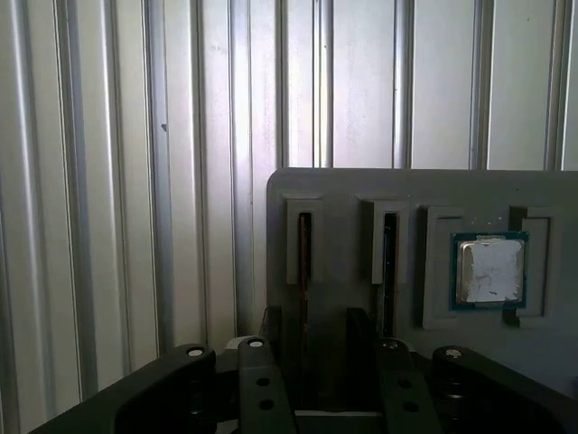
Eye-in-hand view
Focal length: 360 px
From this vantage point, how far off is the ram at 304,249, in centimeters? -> Approximately 14.8 centimetres
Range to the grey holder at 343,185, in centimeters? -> Approximately 16.7 centimetres
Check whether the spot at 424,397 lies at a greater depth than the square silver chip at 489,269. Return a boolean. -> False
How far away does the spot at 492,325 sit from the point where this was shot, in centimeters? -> Approximately 17.7 centimetres
